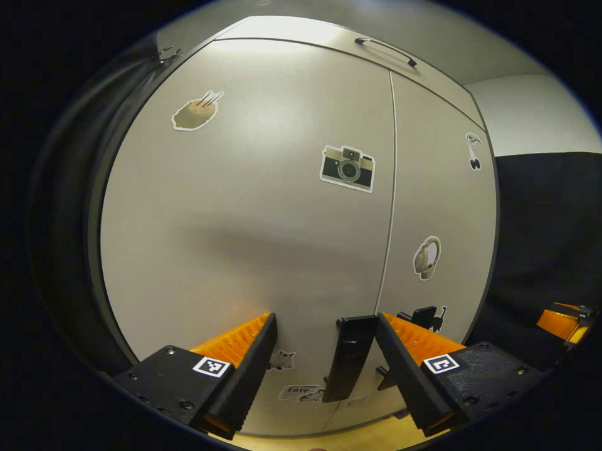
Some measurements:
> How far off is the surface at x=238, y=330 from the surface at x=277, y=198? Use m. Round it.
0.11m
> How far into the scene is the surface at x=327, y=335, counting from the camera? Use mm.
150mm
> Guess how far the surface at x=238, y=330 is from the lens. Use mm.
110mm
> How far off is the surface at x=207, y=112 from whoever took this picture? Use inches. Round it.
5in
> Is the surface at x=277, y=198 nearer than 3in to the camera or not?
No
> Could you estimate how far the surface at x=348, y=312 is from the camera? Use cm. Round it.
15cm
